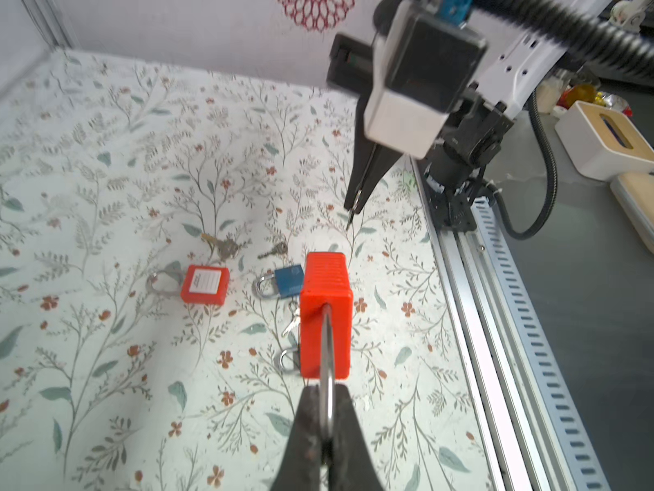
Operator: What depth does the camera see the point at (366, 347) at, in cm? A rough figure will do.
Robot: 33 centimetres
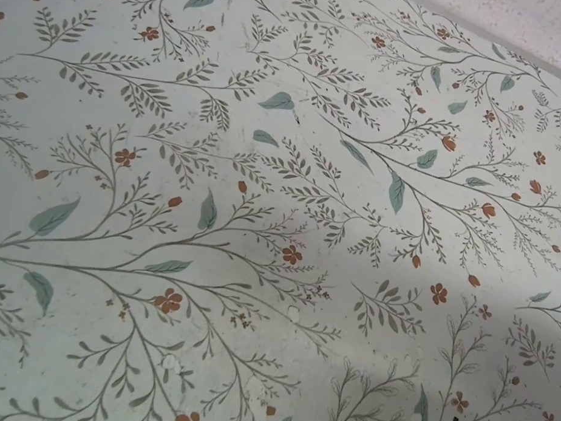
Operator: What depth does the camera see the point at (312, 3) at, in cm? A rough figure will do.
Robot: 43 centimetres
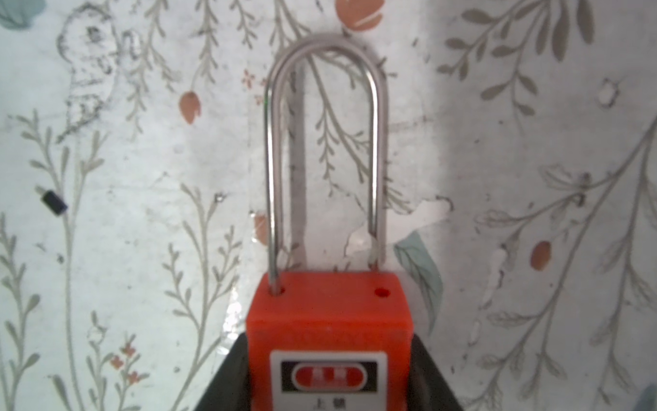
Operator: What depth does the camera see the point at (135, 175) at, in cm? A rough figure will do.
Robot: 9 centimetres
